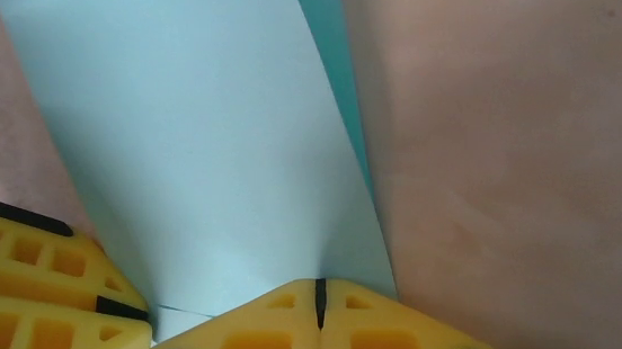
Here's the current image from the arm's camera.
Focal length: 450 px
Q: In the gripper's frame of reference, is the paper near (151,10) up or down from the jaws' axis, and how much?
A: Move the gripper 55mm up.
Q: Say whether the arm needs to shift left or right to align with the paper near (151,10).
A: Hmm, left.
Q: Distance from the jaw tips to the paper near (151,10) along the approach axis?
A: About 33mm along the axis.
